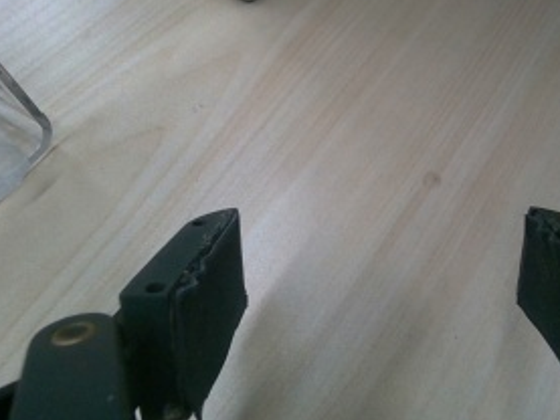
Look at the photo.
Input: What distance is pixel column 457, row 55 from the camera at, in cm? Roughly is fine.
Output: 16 cm.
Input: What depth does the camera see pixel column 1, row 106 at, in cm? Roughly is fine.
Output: 16 cm.
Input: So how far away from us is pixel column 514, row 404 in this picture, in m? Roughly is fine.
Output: 0.11 m.
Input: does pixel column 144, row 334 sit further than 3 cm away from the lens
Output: Yes.
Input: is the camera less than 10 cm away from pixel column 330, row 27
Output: No.
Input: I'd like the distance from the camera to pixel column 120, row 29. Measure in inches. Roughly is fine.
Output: 7 in.
